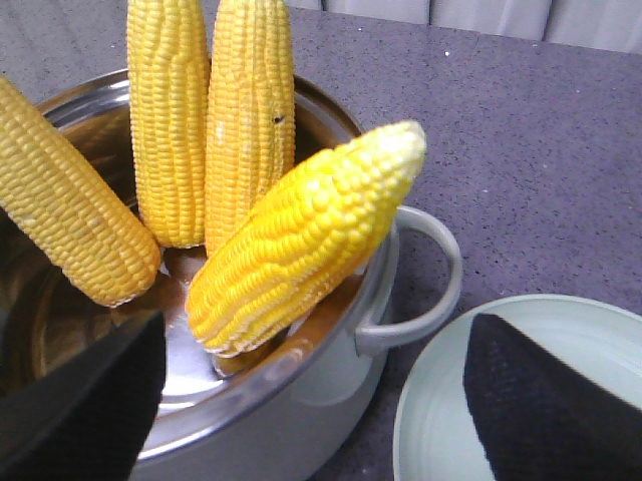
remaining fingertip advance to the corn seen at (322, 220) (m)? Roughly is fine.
Around 0.06 meters forward.

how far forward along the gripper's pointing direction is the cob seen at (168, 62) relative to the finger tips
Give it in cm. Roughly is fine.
Something like 19 centimeters.

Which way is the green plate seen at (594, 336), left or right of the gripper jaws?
Easy: right.

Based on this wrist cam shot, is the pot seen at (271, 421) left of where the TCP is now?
yes

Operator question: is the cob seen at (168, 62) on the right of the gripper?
no

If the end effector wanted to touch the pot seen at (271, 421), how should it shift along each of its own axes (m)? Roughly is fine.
The gripper should go 0.02 meters left, 0.08 meters down and 0.06 meters forward.

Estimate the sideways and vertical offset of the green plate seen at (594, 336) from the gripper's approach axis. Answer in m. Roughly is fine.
Move 0.17 meters right and 0.11 meters down.

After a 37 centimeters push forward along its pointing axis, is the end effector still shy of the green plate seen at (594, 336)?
no

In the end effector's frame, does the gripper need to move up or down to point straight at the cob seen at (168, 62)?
To aim directly at the cob seen at (168, 62), the end effector must shift, in its own frame, up.

